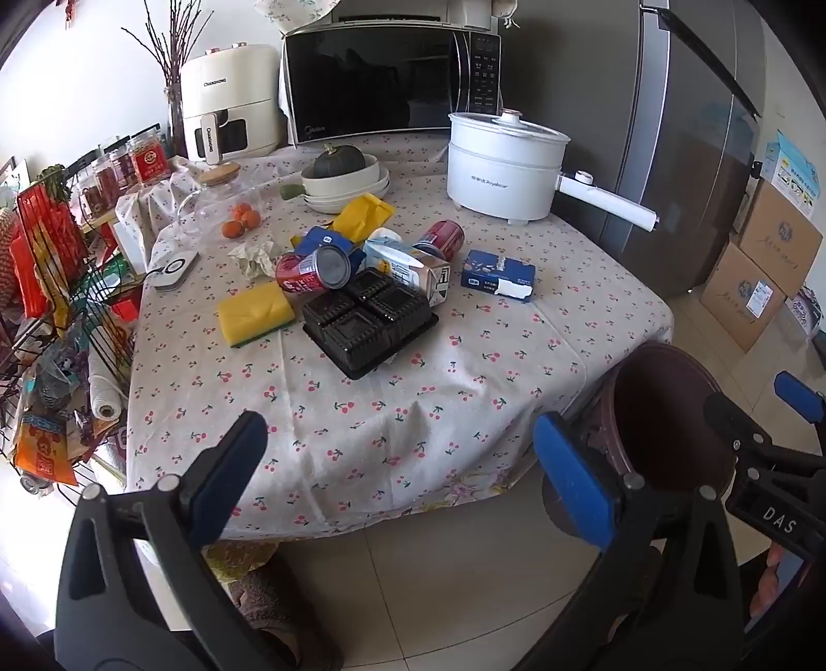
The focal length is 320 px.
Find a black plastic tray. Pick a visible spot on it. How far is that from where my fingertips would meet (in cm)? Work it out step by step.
Where the fingertips would meet: at (399, 408), depth ≈ 13.1 cm
Black plastic tray: at (369, 320), depth ≈ 29.8 cm
Forward = object depth - fingertip depth = 29.8 - 13.1 = 16.7 cm
Right of the fingertips ≈ -2.8 cm
Down from the fingertips ≈ -3.9 cm
Straight-line distance = √(forward² + right² + down²) = √(16.7² + (-2.8)² + (-3.9)²) = 17.4 cm
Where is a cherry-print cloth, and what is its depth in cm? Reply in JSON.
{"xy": [413, 393], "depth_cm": 29.4}
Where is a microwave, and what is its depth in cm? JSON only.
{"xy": [393, 83], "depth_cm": 49.5}
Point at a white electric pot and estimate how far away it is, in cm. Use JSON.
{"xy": [504, 165], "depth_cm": 45.3}
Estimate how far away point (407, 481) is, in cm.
27.5
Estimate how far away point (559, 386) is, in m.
0.278
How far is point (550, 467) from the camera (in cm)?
9.2
